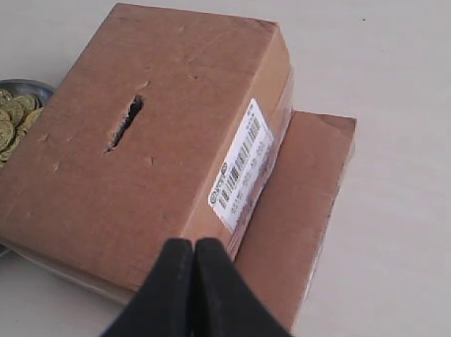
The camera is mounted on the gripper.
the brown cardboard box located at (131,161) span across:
15 centimetres
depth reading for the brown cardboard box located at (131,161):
29 centimetres
